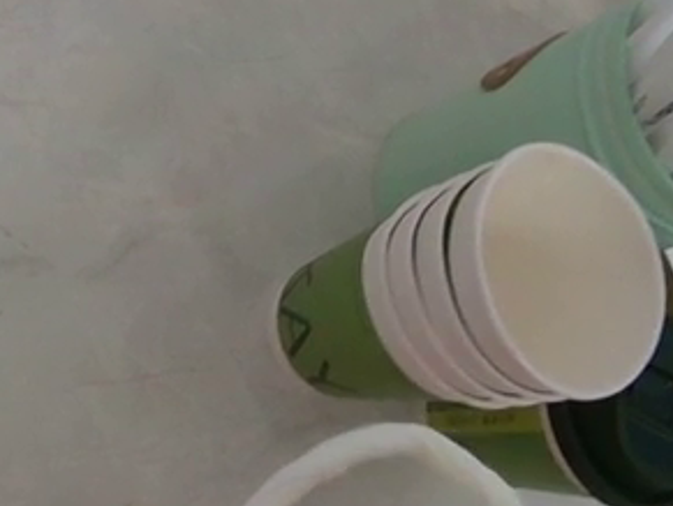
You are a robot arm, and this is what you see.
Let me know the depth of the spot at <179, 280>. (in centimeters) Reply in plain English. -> From the viewpoint of this photo, the spot at <179, 280> is 41.2 cm away.
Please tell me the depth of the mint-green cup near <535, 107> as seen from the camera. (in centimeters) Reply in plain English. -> Looking through the camera, the mint-green cup near <535, 107> is about 39.9 cm away.
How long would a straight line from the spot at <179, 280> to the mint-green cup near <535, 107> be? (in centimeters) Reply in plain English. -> Between the spot at <179, 280> and the mint-green cup near <535, 107>, the distance is 17.1 cm.
